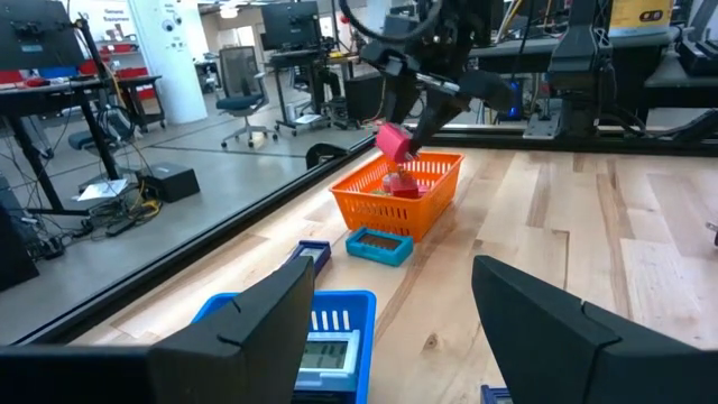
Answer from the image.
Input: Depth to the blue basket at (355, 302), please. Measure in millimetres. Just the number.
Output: 235
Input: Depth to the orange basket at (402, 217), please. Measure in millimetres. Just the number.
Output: 379
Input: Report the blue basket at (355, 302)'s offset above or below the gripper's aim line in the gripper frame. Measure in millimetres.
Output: 83 down
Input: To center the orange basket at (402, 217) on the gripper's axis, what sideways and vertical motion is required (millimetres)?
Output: 30 right and 85 down
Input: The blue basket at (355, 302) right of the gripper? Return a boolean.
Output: False
